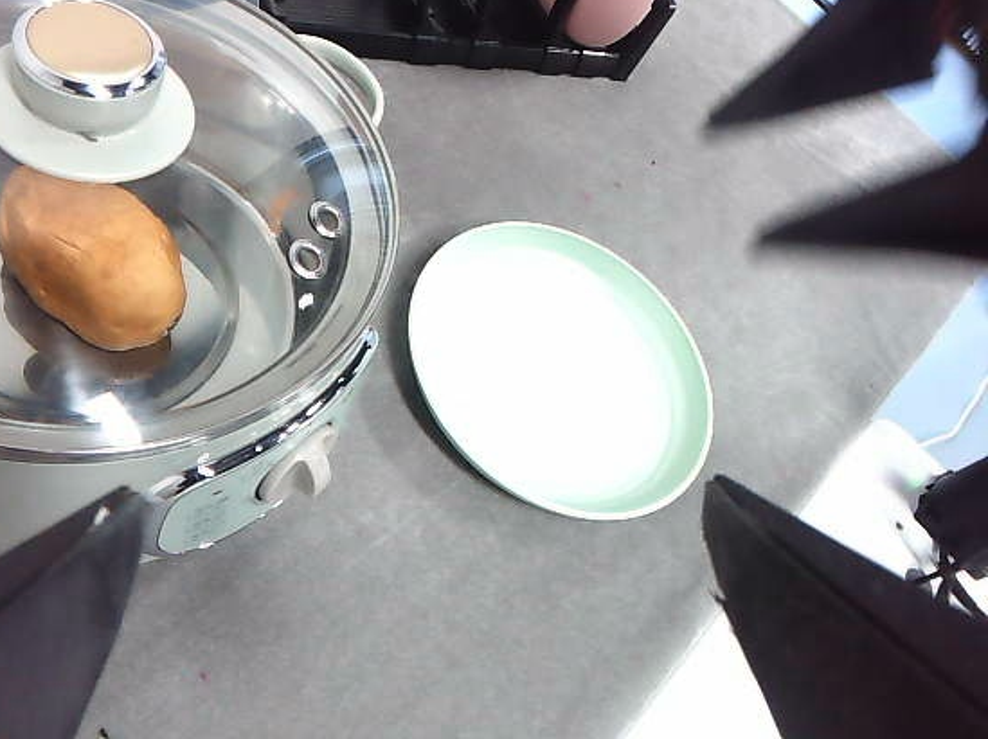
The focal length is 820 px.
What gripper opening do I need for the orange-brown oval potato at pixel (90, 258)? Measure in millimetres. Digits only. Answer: 88
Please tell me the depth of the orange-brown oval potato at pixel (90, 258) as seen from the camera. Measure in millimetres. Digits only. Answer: 333
